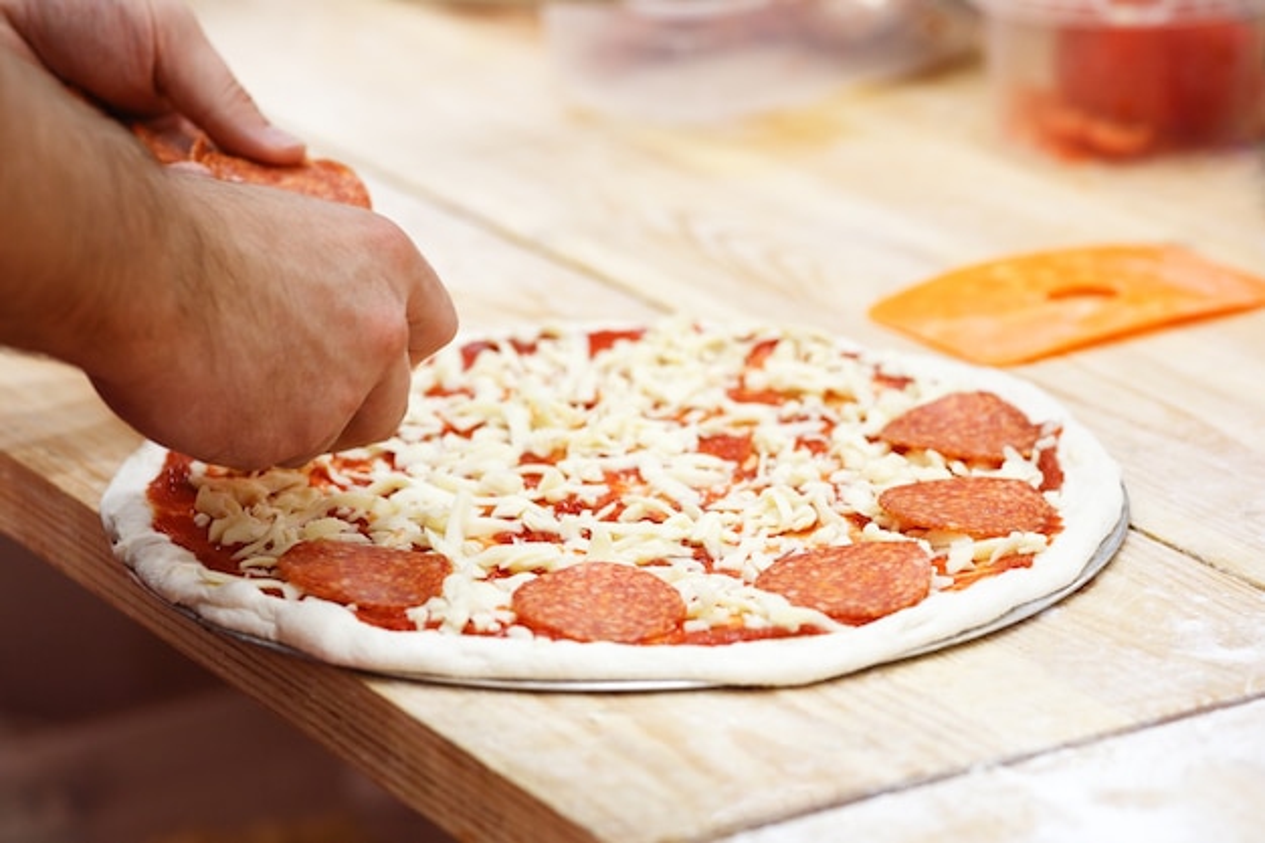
- the pizza distance from viewpoint: 106.3 cm
- distance from camera to the surface at (1007, 225): 139.6 cm
- the surface at (867, 510) camera depth: 106.2 cm
- estimated depth of the surface at (1187, 649): 99.7 cm
